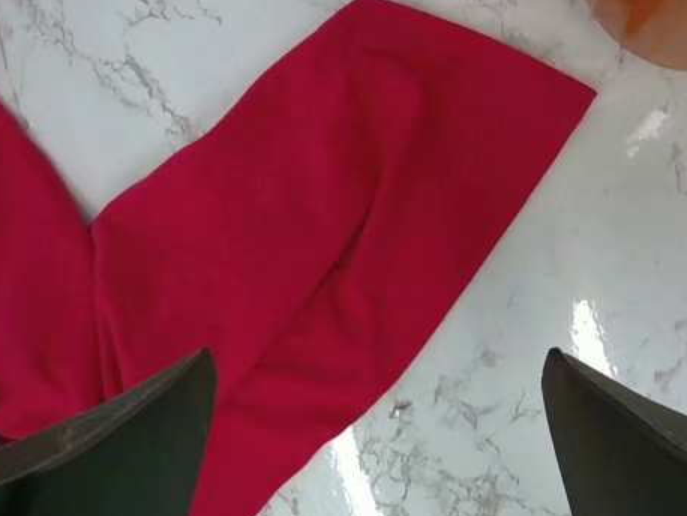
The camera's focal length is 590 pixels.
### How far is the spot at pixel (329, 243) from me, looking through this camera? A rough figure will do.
0.29 metres

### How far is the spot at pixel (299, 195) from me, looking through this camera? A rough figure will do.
0.29 metres

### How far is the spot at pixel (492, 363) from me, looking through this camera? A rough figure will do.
0.27 metres

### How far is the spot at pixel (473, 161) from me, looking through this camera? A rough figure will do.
0.27 metres

